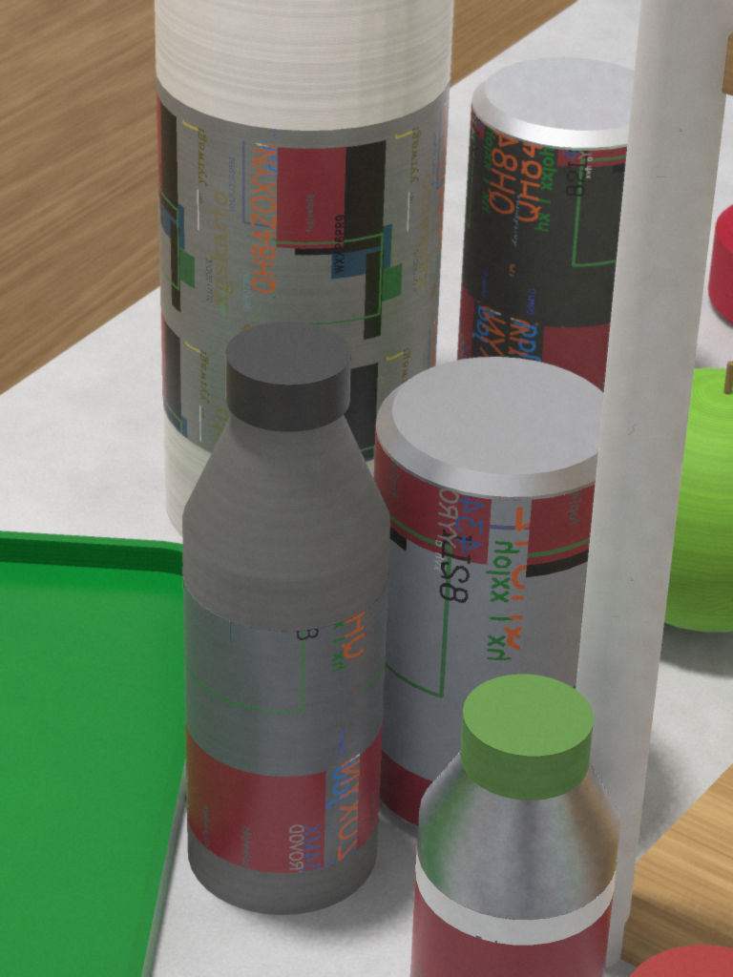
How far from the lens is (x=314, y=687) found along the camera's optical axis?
610 mm

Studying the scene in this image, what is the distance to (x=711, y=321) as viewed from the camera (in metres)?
0.927

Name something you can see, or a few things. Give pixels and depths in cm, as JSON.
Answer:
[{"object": "can", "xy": [478, 547], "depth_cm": 61.7}]

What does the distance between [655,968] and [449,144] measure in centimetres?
69.1

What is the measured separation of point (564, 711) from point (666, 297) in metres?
0.101

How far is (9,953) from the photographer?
2.072ft

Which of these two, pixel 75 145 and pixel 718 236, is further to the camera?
pixel 75 145

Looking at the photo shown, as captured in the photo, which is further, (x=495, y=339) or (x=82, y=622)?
(x=495, y=339)

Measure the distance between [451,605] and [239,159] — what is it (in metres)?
0.157

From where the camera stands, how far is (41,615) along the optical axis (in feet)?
2.473

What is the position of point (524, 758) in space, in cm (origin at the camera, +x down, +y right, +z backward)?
(6.1, 3.5, -55.0)

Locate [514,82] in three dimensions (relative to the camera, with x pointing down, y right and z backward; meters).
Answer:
(-0.134, 0.049, -0.808)

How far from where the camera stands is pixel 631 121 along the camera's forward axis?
0.514 metres

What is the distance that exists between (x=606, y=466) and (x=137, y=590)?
0.247 meters

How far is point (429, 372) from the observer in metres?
0.650

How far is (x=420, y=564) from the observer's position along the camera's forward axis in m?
0.628

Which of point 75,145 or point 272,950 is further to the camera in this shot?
point 75,145

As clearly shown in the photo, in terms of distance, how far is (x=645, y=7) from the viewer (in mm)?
498
